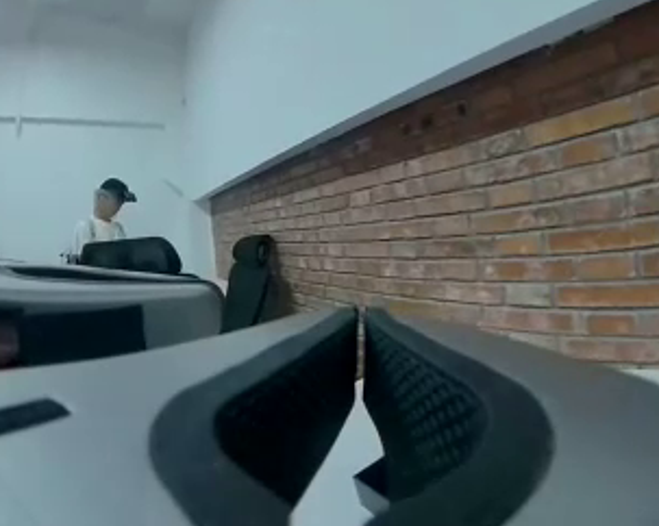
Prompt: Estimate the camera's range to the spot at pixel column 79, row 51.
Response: about 2.25 m

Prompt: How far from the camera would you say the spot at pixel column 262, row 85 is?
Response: about 1.32 m

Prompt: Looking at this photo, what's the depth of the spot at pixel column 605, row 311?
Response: about 0.56 m

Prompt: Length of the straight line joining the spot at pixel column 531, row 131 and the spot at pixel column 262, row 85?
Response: about 1.17 m

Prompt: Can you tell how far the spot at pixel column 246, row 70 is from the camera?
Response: about 1.45 m

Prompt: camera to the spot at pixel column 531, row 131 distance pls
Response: about 0.59 m

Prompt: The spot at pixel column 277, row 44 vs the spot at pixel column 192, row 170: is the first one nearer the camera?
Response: yes

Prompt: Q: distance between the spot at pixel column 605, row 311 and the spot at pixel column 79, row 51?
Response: about 3.88 m

